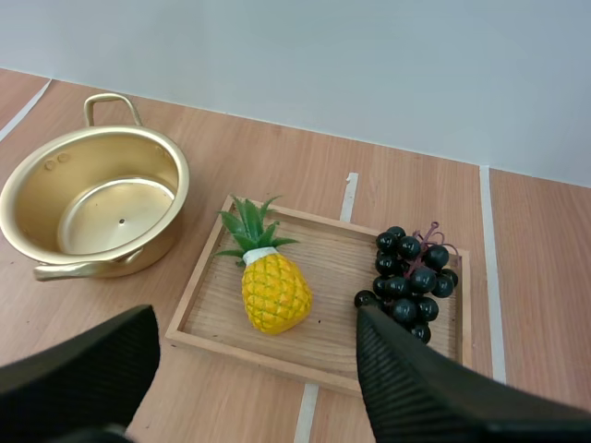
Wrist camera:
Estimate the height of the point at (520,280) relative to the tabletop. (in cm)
0.0

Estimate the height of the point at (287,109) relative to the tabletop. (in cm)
2.7

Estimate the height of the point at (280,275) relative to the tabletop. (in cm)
6.6

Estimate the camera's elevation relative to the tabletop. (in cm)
33.6

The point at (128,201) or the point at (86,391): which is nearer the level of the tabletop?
point at (128,201)

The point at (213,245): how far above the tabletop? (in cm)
2.3

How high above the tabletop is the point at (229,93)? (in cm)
3.5

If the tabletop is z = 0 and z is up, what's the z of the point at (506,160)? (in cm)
1.6

